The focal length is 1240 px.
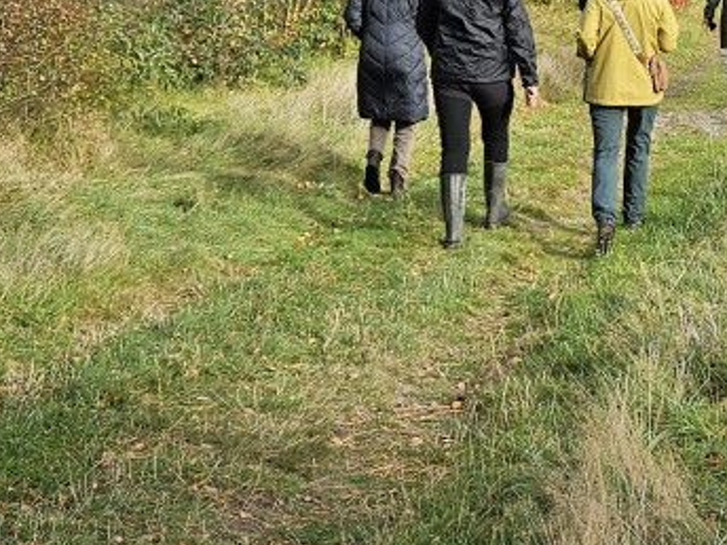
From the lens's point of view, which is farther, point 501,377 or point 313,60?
point 313,60

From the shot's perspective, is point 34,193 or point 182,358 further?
point 34,193

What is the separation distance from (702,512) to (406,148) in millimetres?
5172

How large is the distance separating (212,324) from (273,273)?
957 mm

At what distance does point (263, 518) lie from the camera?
433 centimetres

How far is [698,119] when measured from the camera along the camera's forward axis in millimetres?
11530

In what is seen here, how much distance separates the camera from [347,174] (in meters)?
9.31

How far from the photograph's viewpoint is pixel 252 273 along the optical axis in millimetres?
7000

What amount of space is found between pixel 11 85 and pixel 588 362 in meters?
4.86

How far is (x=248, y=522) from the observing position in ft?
14.1

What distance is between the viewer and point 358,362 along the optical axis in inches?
222

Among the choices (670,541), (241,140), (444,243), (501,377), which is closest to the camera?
(670,541)

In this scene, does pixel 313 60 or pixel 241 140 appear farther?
pixel 313 60

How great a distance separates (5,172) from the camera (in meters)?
8.09

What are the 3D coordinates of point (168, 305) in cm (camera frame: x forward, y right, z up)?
(647, -92, -14)

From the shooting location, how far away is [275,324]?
240 inches

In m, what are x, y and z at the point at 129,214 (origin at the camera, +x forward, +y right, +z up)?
(7.76, -1.33, 0.37)

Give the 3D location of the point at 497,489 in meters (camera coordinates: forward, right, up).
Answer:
(4.21, 0.46, -0.71)

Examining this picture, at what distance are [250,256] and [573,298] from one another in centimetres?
199

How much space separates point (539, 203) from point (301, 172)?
5.95ft

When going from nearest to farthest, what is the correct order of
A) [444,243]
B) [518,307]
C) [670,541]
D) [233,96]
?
[670,541]
[518,307]
[444,243]
[233,96]

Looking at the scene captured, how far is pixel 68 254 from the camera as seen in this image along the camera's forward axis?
6750 millimetres

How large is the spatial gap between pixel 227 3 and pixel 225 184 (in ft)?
11.9
